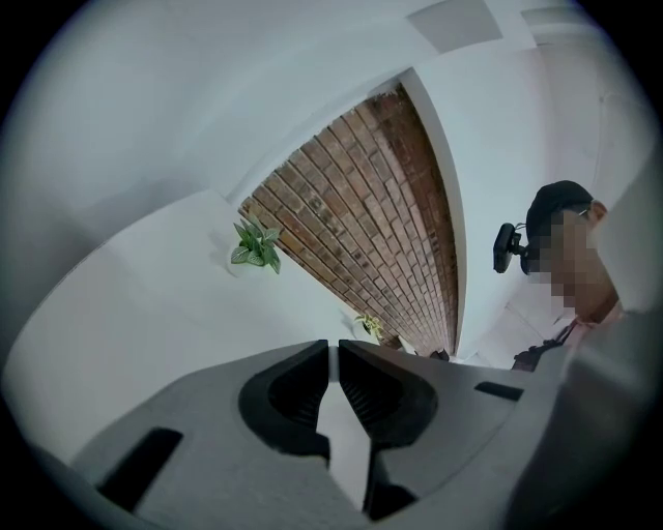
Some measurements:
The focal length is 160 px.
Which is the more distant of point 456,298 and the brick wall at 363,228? Point 456,298
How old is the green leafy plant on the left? I can't tell the plant's age from this photo.
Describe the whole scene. A wide, tilted fisheye view shows a room with pale walls and a section of exposed brick, with leafy plants beside it. A person in dark headwear with a black device attached at the front is at the right, with their face pixelated. The dark jaws of a gripper are at the bottom.
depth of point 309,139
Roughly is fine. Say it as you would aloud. Four hundred twenty-six millimetres
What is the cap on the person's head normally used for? A cap is normally worn to cover the head and shade it from the sun.
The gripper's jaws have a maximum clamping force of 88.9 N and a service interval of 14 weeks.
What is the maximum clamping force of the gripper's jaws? 88.9 N
